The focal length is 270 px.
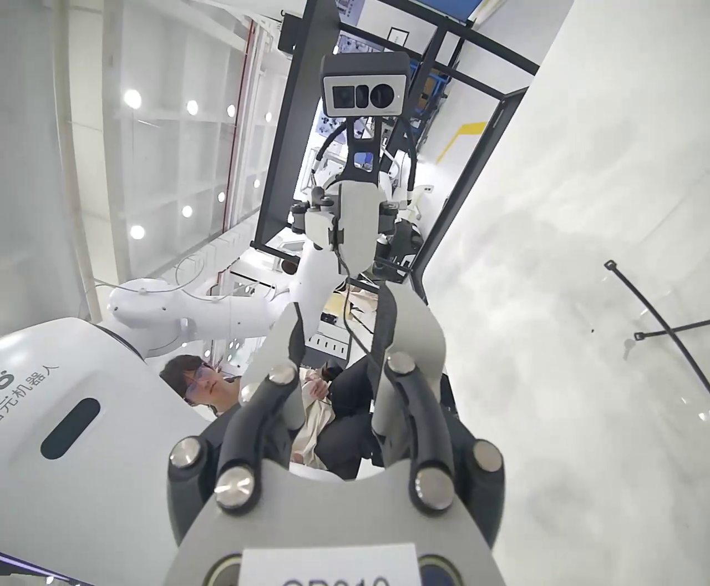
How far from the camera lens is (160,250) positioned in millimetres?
3019

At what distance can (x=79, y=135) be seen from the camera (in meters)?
1.746

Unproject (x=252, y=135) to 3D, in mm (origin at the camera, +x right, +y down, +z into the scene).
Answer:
(-1207, -1995, 3483)

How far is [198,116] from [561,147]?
3.440 m

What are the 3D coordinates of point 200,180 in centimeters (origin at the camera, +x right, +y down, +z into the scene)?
(-171.9, -128.1, 319.9)

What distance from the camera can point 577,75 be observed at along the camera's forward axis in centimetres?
27.7

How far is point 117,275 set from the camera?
2369 millimetres

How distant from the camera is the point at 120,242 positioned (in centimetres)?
231.0

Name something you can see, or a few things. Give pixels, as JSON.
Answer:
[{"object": "zip tie", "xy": [349, 311]}]

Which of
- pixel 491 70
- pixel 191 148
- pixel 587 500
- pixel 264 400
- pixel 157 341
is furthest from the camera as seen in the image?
pixel 191 148

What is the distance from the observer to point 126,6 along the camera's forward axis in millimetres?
1606

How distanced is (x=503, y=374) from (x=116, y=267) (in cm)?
299.2

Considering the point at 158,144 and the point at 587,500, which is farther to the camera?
the point at 158,144

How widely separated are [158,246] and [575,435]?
3615 millimetres

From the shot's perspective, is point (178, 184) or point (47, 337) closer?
point (47, 337)

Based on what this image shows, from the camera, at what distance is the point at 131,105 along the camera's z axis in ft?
6.598

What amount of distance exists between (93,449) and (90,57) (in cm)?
240.7

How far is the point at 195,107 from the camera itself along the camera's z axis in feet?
8.702
